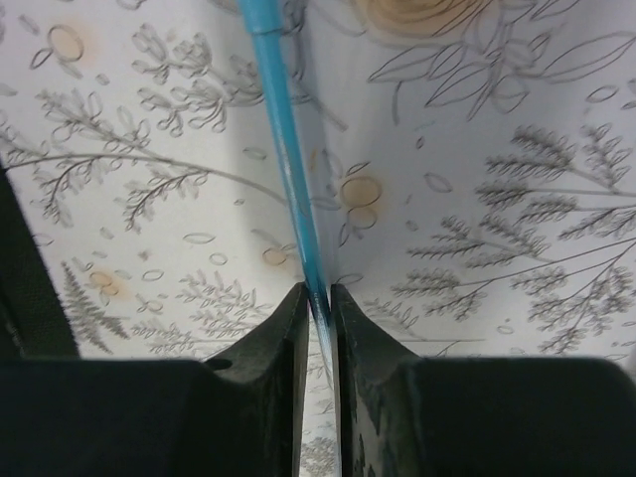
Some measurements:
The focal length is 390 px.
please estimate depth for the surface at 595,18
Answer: Its depth is about 9 centimeters.
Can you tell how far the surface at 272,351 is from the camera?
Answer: It's 8 centimeters away.
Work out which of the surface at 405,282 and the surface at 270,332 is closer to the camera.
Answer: The surface at 270,332 is in front.
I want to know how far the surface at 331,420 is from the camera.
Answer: It's 22 centimeters away.
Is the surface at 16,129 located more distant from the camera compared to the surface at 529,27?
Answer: Yes.
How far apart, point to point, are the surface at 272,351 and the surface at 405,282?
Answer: Around 8 centimeters, point to point.
